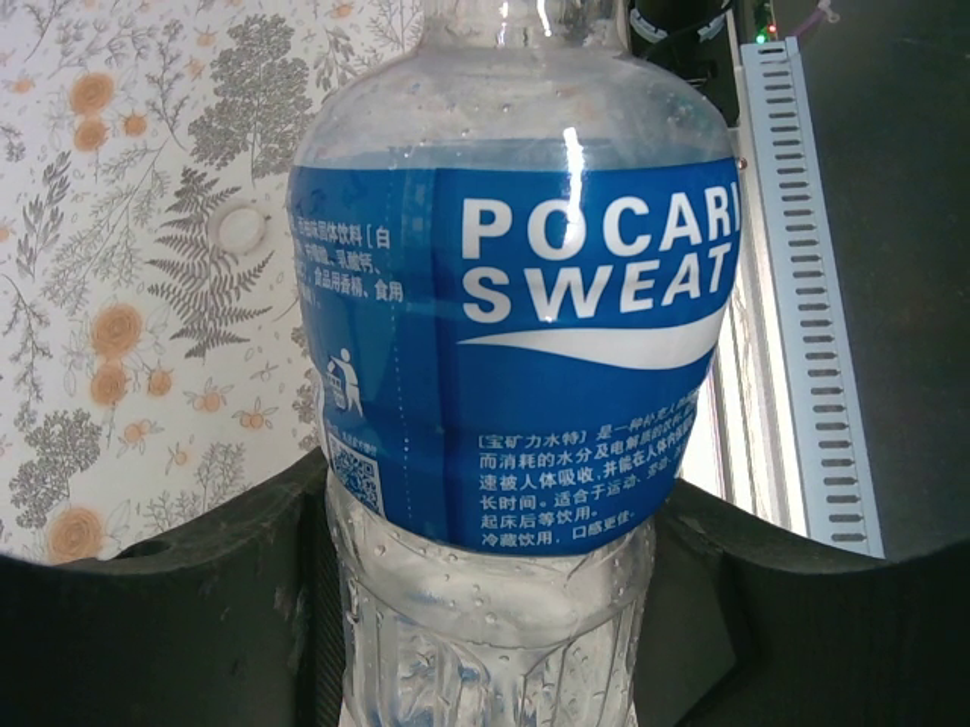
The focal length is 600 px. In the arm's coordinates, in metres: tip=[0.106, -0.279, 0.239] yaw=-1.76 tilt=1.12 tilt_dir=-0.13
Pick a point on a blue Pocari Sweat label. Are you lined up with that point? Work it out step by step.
Blue Pocari Sweat label: pixel (513, 326)
Spot straight below the gripper: (484, 439)
Gap right in the image ~ 0.015 m
Gap up in the image ~ 0.000 m
Image right, in the arm's axes = (cos(yaw), sin(yaw)) = (cos(-1.76), sin(-1.76)) = (-0.188, -0.982)
Image up, in the arm's axes = (-sin(yaw), cos(yaw)) = (0.982, -0.188)
Move = gap right * image right + gap up * image up = 0.015 * (-0.188, -0.982) + 0.000 * (0.982, -0.188) = (-0.003, -0.015) m
Target = tip + move = (0.106, -0.279) + (-0.003, -0.015) = (0.103, -0.294) m
Length of the move = sqrt((-0.003)**2 + (-0.015)**2) = 0.015 m
Lined up (within 0.02 m)? 0.015 < 0.02, so yes
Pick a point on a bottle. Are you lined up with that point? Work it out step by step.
Bottle: pixel (513, 203)
Spot straight below the gripper: (484, 439)
Gap right in the image ~ 0.016 m
Gap up in the image ~ 0.011 m
Image right, in the arm's axes = (cos(yaw), sin(yaw)) = (cos(-1.76), sin(-1.76)) = (-0.188, -0.982)
Image up, in the arm's axes = (-sin(yaw), cos(yaw)) = (0.982, -0.188)
Move = gap right * image right + gap up * image up = 0.016 * (-0.188, -0.982) + 0.011 * (0.982, -0.188) = (0.008, -0.018) m
Target = tip + move = (0.106, -0.279) + (0.008, -0.018) = (0.114, -0.297) m
Length of the move = sqrt(0.008**2 + (-0.018)**2) = 0.01970 m
Lined up (within 0.02 m)? 0.01970 < 0.02, so yes
